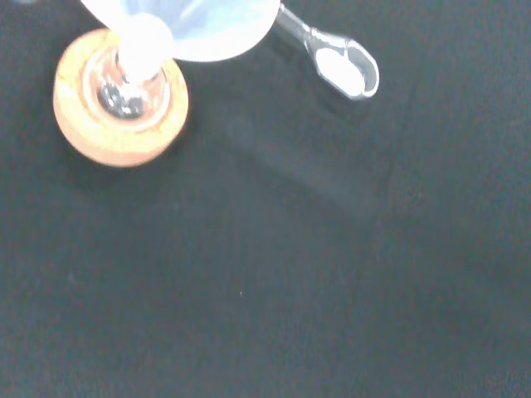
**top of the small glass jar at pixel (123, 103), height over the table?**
5.5 centimetres

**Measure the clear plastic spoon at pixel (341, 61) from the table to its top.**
1.9 centimetres

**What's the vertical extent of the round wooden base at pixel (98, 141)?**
3.1 centimetres

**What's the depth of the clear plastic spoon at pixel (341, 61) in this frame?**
41.5 centimetres

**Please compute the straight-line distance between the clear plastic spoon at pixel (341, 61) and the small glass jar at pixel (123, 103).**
19.2 centimetres

